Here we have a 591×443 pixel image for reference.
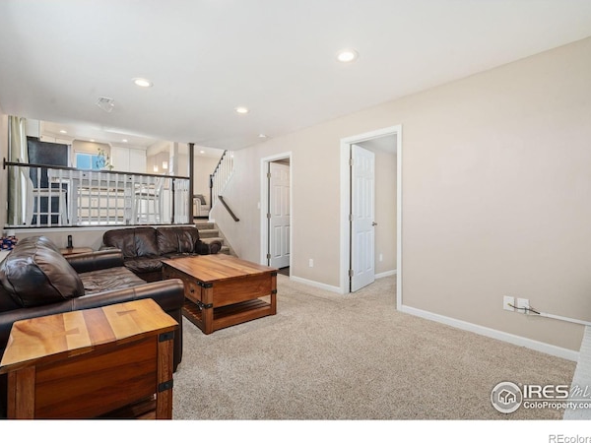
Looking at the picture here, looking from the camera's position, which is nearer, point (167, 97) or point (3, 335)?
point (3, 335)

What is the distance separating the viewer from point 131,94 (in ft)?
10.2

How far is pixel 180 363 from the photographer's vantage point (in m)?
2.03

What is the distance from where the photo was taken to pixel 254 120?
157 inches

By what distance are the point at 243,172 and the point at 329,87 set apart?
3.08 m

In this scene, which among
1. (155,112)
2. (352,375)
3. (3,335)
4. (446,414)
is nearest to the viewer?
(3,335)

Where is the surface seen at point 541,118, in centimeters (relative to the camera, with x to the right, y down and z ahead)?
(192, -80, 224)

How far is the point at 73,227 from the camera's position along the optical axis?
4.22 meters

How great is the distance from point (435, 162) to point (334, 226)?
1.51 m

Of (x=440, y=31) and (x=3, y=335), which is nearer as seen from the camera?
(x=3, y=335)

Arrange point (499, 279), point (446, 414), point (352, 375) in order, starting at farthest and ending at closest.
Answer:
point (499, 279)
point (352, 375)
point (446, 414)

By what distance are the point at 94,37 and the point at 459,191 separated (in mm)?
3260

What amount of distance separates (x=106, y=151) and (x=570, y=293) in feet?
34.8

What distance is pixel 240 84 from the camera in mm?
2862

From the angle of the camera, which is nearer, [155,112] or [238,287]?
[238,287]

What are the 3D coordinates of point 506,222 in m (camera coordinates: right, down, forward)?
(1.79, 0.01, 2.42)

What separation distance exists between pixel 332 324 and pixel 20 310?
7.42ft

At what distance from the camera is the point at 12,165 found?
3.93 meters

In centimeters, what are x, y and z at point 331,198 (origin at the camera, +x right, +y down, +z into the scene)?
(49, -32, 394)

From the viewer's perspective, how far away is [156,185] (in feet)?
16.7

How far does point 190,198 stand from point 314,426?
5.00m

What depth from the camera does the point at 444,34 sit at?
2.03 metres

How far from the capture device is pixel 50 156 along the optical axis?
4713 millimetres
